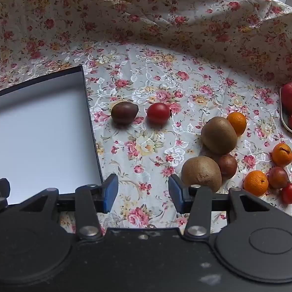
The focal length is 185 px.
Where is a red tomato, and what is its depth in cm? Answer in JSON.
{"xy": [158, 113], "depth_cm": 27.9}
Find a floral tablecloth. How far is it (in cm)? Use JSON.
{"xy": [154, 52], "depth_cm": 39.2}
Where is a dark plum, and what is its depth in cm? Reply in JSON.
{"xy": [124, 112], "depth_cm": 27.5}
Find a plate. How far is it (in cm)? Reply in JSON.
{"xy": [284, 119], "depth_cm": 31.5}
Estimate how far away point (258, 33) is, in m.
0.309
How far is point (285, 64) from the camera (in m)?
0.324
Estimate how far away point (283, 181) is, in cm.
22.4
